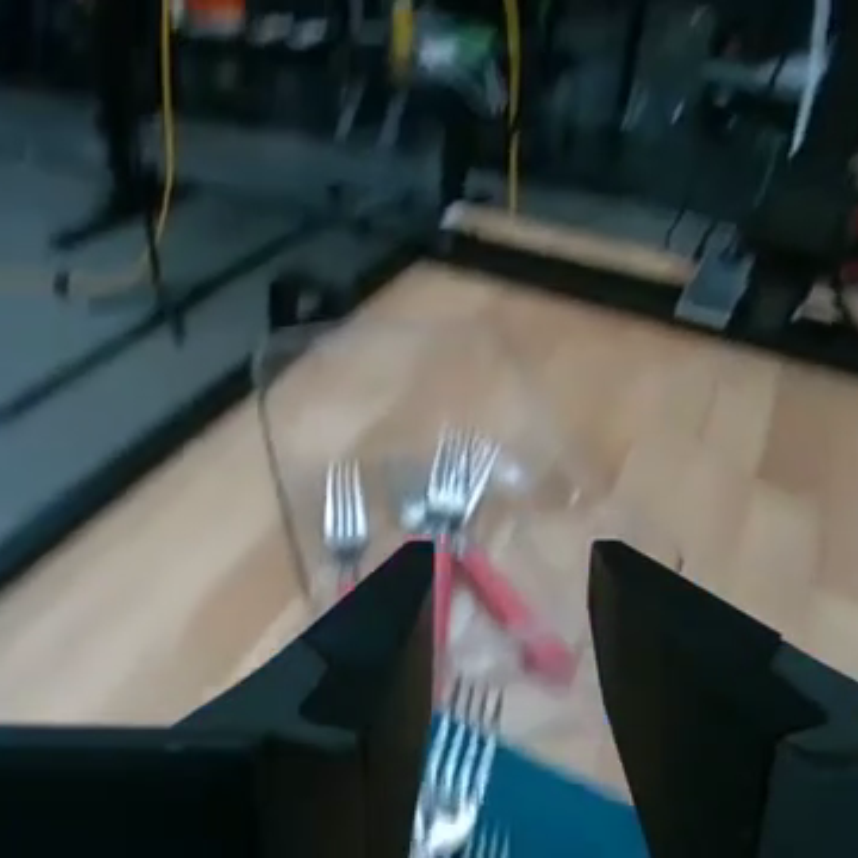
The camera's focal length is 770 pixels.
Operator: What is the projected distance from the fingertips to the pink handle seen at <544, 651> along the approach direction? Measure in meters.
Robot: 0.269 m
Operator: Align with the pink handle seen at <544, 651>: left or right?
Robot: right
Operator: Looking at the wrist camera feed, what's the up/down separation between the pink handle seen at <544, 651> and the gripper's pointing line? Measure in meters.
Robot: down: 0.206 m
